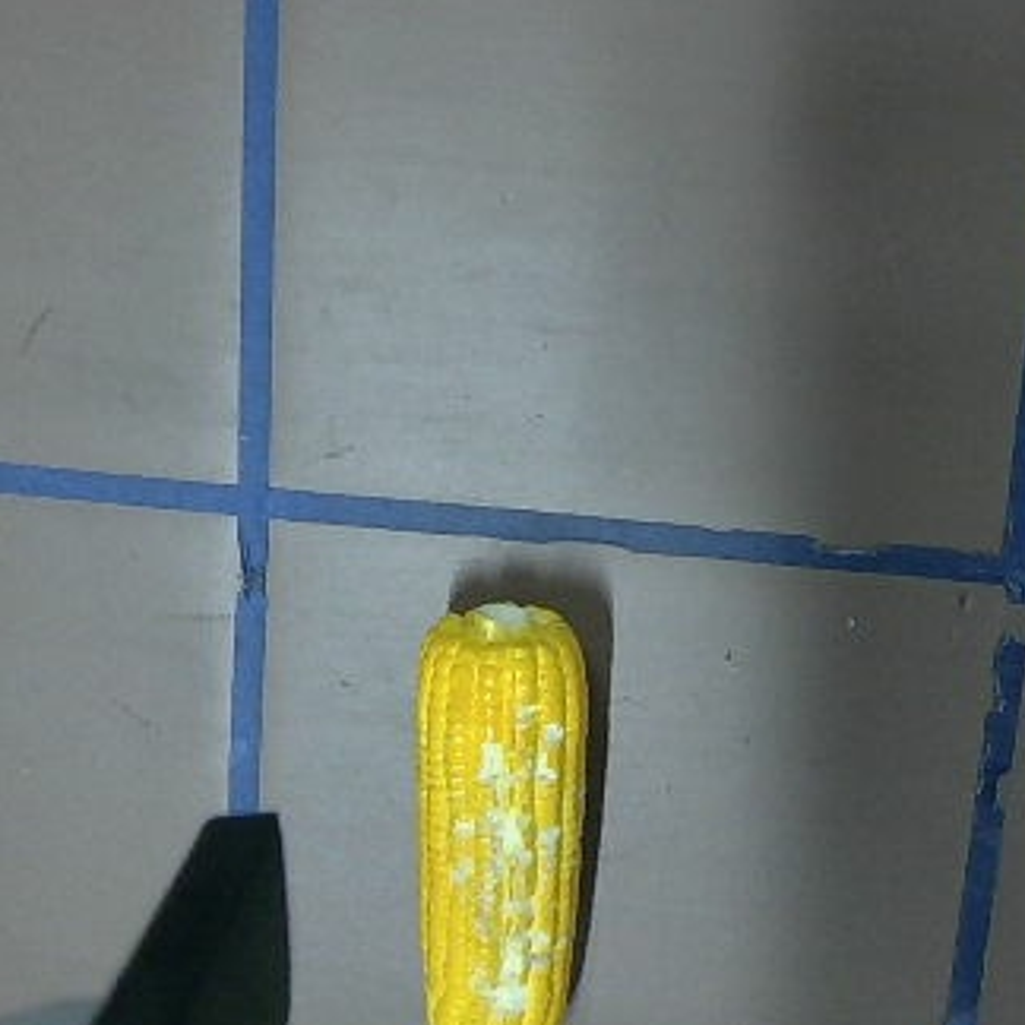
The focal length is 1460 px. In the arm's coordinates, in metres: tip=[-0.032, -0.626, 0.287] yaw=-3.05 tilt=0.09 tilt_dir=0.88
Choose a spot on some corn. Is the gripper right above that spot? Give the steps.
Corn: pixel (504, 662)
Spot straight below the gripper: (706, 351)
Offset right in the picture ≈ -0.057 m
Offset up in the picture ≈ -0.081 m
Picture right, in the arm's axes = (cos(yaw), sin(yaw)) = (cos(-3.05), sin(-3.05)) = (-0.996, -0.091)
Picture up, in the arm's axes = (-sin(yaw), cos(yaw)) = (0.091, -0.996)
Move = offset right × picture right + offset up × picture up = -0.057 × (-0.996, -0.091) + (-0.081) × (0.091, -0.996) = (0.049, 0.086) m
Target = tip + move = (-0.032, -0.626) + (0.049, 0.086) = (0.017, -0.540) m
Length of the move = √(0.049² + 0.086²) = 0.099 m
Lined up (within 0.02 m)? 0.099 ≥ 0.02, so no
